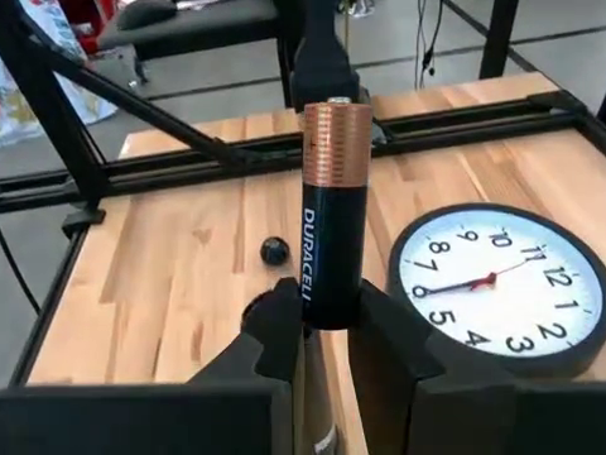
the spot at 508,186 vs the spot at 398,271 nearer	the spot at 398,271
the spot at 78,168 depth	23.1 in
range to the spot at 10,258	28.6 in
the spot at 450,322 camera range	15.4 in
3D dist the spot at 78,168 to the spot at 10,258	11.3 in
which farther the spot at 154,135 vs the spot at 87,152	the spot at 154,135
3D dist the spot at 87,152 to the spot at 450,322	20.8 in
